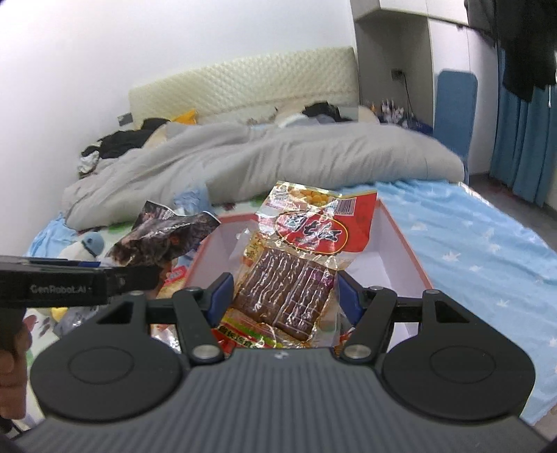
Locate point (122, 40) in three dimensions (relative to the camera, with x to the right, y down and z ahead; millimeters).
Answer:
(-1339, -1467, 1471)

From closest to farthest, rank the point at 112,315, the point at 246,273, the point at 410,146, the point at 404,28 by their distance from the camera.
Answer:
the point at 112,315
the point at 246,273
the point at 410,146
the point at 404,28

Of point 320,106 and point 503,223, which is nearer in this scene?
point 503,223

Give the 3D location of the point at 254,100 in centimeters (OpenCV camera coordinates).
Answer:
(-21.0, -85.6, 176.6)

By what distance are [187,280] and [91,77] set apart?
2.384 metres

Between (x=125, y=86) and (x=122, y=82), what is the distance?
0.203 ft

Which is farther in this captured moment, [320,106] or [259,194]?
[320,106]

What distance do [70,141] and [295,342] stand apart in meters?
2.219

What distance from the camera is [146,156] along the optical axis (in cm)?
80.5

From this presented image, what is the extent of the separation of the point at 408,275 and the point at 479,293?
6.87 inches

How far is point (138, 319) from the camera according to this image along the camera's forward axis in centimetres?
6.6

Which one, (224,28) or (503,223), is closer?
(503,223)

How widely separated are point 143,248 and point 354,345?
0.178 m

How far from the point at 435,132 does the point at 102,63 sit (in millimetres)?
2715

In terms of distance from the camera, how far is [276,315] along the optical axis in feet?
0.423

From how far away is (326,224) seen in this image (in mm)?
167

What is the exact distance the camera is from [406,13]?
1112 mm

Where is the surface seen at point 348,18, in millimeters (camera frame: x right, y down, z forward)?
(512, -1534, 1531)

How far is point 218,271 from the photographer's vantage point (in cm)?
44.2

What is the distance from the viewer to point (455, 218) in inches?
20.42

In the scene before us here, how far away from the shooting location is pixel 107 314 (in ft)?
0.219

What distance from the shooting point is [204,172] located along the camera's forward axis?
0.727 meters

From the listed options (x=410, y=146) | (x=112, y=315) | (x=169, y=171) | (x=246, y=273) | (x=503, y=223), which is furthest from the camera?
(x=169, y=171)
